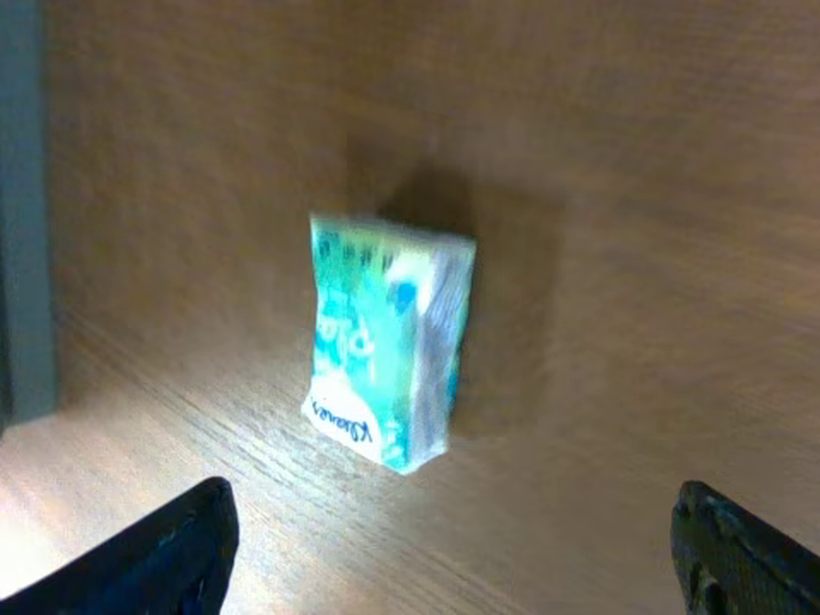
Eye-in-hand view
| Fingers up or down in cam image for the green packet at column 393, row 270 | up |
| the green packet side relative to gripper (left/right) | left |
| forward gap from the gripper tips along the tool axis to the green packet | 3 inches |
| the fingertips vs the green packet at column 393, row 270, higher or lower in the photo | lower |
